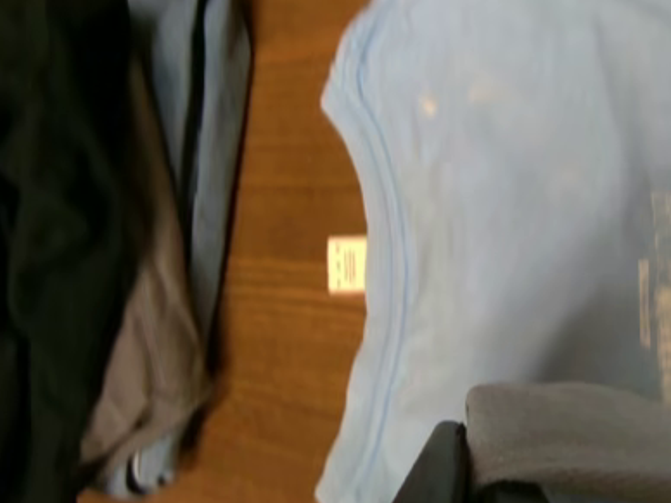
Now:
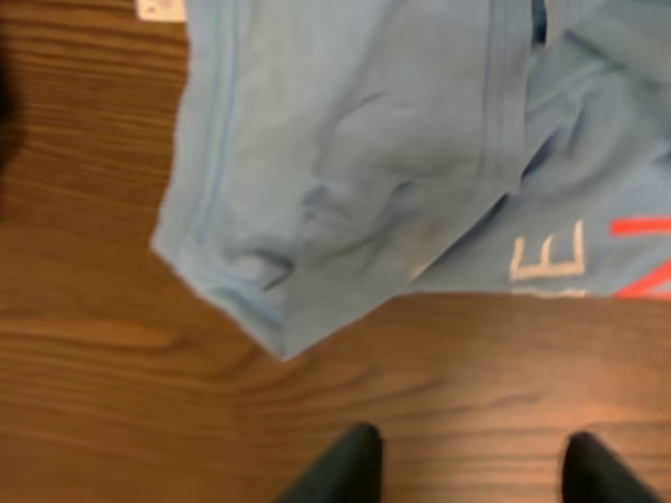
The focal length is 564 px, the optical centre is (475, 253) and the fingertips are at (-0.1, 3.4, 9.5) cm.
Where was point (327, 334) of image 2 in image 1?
out of view
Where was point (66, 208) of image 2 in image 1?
[250, 456]
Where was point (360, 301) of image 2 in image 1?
out of view
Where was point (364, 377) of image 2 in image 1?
out of view
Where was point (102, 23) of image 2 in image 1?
[301, 295]
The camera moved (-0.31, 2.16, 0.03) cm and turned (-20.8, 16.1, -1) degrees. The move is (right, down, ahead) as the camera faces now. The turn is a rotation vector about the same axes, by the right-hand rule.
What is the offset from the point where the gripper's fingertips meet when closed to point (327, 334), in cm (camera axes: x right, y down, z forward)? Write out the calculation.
Same point in image 1: out of view, so can't triangulate
Estimated depth ≈ 25.1 cm
Right of the camera = (x - centre x) * depth / focal length = (327 - 475) * 25.1 / 564 = -6.6 cm
Down from the camera = (y - centre y) * depth / focal length = (334 - 253) * 25.1 / 564 = 3.6 cm
Offset = (right, down, depth) - fingertips = (-6.6, 3.6, 25.1) - (-0.1, 3.4, 9.5) = (-6.5, 0.2, 15.6) cm
Between the fingers? no
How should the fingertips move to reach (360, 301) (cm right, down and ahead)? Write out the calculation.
Same point in image 1: out of view, so can't triangulate
Estimated depth ≈ 24.8 cm
Right of the camera = (x - centre x) * depth / focal length = (360 - 475) * 24.8 / 564 = -5.1 cm
Down from the camera = (y - centre y) * depth / focal length = (301 - 253) * 24.8 / 564 = 2.1 cm
Offset = (right, down, depth) - fingertips = (-5.1, 2.1, 24.8) - (-0.1, 3.4, 9.5) = (-5.0, -1.3, 15.3) cm
Between the fingers? no
